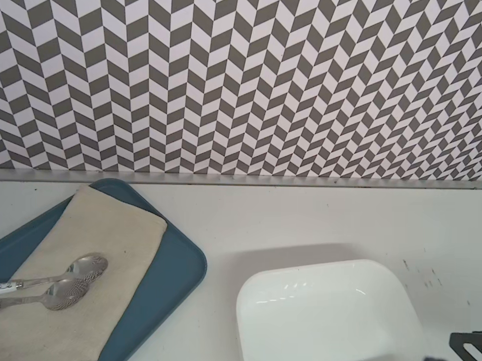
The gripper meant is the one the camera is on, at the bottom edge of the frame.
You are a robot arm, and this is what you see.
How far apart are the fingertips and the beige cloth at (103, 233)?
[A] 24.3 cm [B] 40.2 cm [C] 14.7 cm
[B]
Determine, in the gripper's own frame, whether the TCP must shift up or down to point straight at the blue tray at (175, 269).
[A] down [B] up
[A]
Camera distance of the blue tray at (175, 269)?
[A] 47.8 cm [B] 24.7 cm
[A]
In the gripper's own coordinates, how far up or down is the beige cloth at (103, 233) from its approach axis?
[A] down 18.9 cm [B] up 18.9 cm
[A]
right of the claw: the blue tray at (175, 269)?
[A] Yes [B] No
[B]
